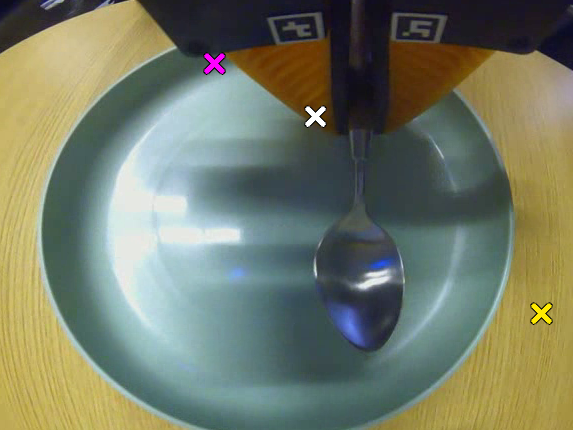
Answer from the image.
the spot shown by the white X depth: 12.6 cm
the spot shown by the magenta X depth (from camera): 15.5 cm
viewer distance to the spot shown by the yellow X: 14.8 cm
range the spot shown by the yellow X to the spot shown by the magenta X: 25.3 cm
